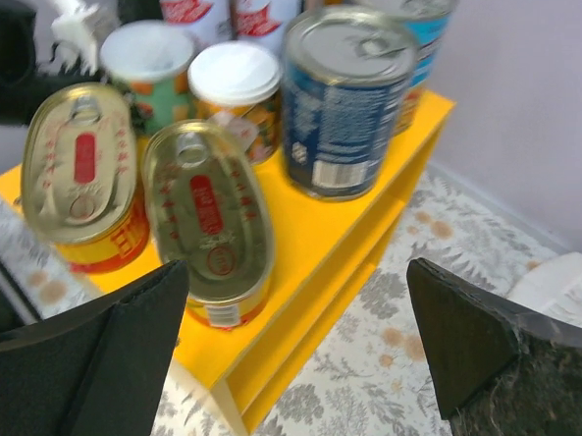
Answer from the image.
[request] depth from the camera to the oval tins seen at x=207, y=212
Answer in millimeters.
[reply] ~240 millimeters
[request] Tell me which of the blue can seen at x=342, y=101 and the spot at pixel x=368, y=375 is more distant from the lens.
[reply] the spot at pixel x=368, y=375
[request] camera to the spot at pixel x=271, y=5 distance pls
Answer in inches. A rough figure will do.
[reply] ~11 inches
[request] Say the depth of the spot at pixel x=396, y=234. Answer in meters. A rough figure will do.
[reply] ~0.70 meters
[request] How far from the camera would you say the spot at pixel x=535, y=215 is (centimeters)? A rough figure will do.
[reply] ~72 centimeters
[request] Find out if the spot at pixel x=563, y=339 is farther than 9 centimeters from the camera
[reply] no
